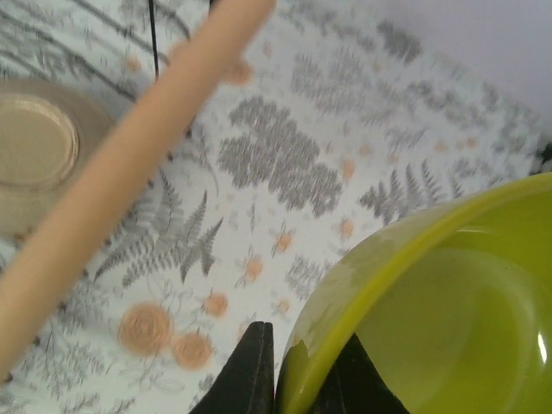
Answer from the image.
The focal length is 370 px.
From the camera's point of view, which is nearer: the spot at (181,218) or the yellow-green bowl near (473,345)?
the yellow-green bowl near (473,345)
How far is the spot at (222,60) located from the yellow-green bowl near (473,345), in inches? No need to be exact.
5 in
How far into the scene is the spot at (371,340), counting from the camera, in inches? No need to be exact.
5 in
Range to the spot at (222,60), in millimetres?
135 mm
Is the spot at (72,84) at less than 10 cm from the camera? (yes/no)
no
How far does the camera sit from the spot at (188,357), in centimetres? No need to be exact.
29 cm
